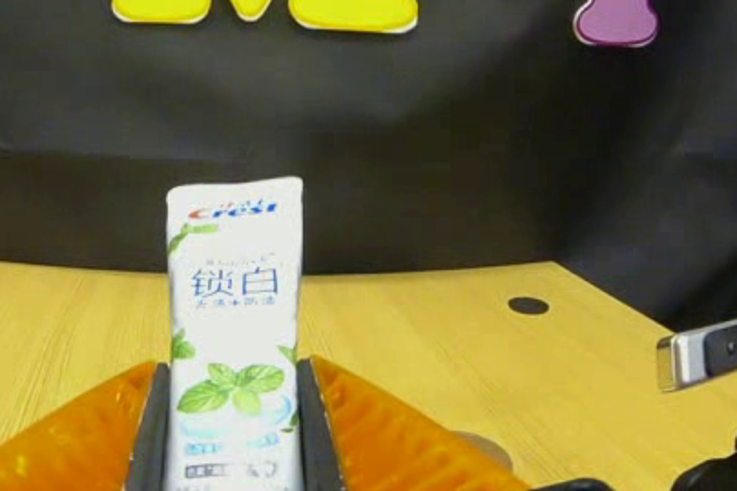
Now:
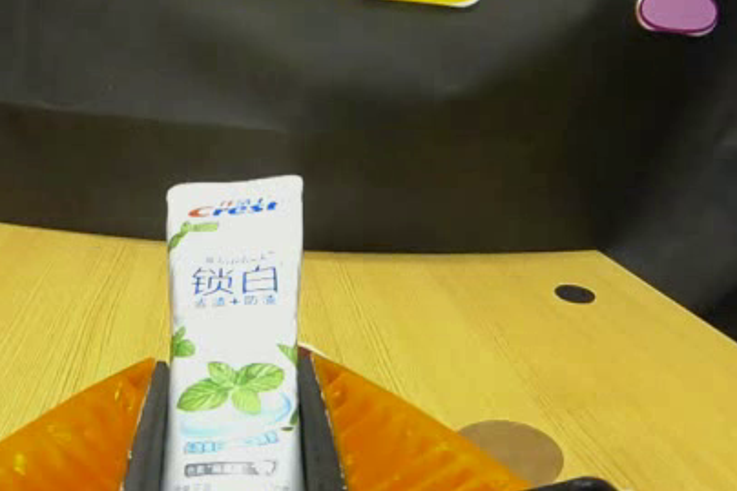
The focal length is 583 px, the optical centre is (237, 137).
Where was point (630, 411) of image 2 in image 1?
[583, 418]
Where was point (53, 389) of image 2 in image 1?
[15, 415]
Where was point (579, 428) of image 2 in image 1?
[530, 436]
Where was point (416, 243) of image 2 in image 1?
[368, 263]
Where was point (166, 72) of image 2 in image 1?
[114, 107]
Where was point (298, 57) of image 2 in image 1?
[241, 89]
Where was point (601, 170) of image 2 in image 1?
[549, 183]
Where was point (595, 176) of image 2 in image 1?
[544, 189]
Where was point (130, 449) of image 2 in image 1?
on the gripper
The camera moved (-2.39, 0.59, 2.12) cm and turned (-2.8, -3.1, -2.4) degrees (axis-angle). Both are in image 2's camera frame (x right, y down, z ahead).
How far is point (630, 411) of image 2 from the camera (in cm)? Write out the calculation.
In image 1: (583, 418)
Lens distortion: too large to triangulate
Estimated depth ≈ 35.2 cm
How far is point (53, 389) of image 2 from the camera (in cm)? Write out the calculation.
In image 1: (15, 415)
Lens distortion: too large to triangulate
Estimated depth ≈ 37.9 cm
